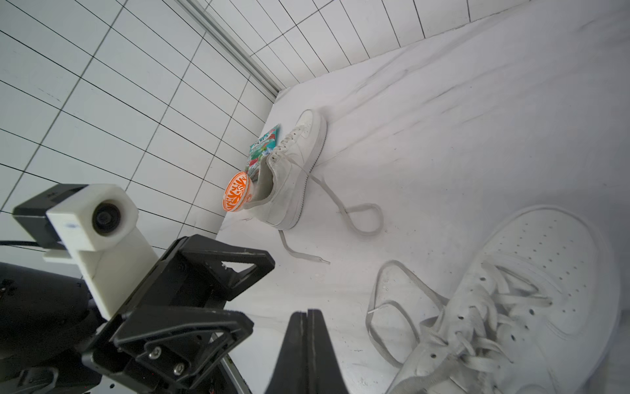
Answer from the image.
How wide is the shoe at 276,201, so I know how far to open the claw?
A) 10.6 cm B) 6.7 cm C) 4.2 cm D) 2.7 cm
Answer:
A) 10.6 cm
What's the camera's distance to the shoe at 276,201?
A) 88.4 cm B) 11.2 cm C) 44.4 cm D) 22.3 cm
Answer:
C) 44.4 cm
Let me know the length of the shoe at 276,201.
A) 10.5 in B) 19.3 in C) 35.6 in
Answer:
A) 10.5 in
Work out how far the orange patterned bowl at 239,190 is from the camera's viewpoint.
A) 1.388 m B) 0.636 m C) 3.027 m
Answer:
B) 0.636 m
